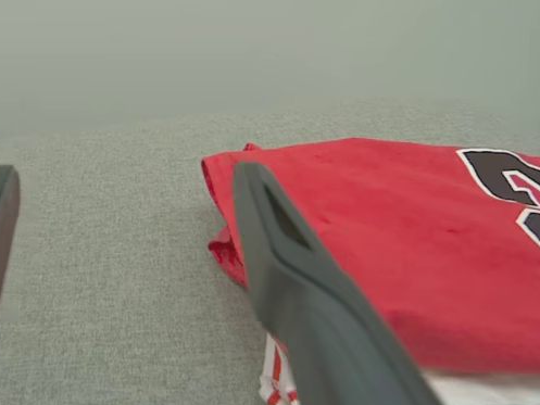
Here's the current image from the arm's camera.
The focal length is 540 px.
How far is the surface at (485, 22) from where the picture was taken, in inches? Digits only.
33.5
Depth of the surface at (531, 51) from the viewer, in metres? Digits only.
0.900
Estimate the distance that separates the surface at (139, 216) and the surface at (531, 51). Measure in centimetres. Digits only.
76.2
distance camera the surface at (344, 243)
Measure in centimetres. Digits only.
26.5
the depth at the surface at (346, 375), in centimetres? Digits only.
7.5
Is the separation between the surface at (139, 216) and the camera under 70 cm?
Yes.
